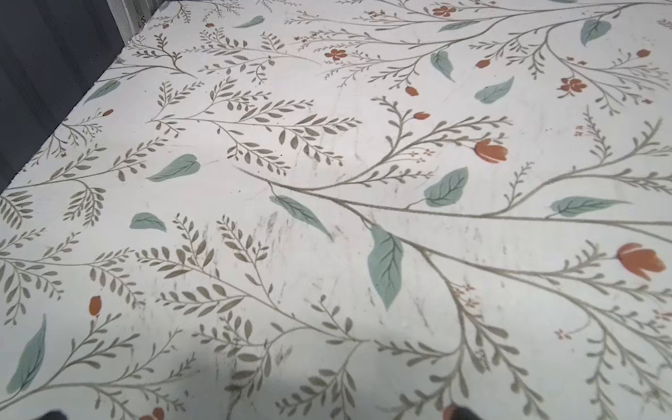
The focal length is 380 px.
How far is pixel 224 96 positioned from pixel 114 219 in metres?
0.112

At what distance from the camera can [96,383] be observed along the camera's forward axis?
13.9 centimetres

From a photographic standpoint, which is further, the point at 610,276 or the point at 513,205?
the point at 513,205

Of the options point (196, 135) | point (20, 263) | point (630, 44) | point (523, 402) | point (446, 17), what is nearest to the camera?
point (523, 402)

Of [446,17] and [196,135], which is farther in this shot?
[446,17]

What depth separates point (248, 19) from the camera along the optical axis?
32.3 cm

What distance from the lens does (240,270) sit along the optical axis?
0.572 feet

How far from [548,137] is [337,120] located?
4.30 inches

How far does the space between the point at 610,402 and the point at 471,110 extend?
0.148 metres

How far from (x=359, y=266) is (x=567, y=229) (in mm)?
91

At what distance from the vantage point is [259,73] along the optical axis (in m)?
0.273

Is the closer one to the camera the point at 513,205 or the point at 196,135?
the point at 513,205

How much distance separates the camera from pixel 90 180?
0.208 meters

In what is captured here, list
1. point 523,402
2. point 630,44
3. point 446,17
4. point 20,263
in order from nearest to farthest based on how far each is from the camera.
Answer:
point 523,402 → point 20,263 → point 630,44 → point 446,17

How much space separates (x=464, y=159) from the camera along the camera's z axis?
219 mm

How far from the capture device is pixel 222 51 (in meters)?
0.294

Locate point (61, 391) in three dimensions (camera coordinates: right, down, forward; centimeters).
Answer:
(-11.2, 7.0, 13.7)

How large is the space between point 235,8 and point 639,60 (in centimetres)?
28.7

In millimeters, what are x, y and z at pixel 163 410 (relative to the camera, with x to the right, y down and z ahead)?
(-66, 72, 136)

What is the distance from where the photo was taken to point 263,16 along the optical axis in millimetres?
325

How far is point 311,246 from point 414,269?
0.151 feet

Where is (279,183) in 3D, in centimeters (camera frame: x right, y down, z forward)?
(-3.2, -1.4, 20.8)

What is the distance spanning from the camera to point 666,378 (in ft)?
0.514
